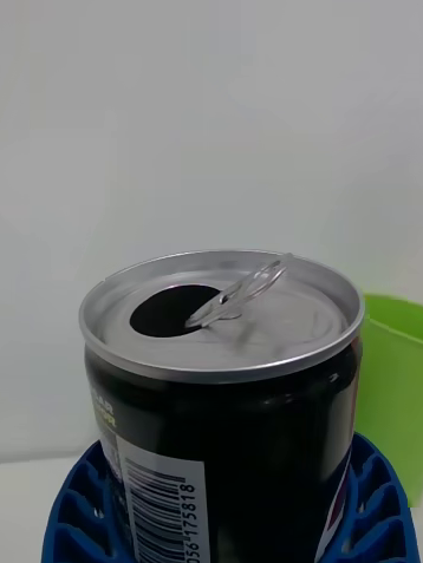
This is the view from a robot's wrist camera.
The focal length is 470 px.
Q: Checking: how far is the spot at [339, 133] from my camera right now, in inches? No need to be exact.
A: Around 20 inches
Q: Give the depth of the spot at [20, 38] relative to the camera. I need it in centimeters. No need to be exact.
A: Around 39 centimeters
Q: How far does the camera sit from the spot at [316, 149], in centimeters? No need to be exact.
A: Around 51 centimeters
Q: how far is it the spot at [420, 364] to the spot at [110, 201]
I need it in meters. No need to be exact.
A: Around 0.35 meters
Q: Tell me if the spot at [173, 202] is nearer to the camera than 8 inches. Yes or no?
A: No
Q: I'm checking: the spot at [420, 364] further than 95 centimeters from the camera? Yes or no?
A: No
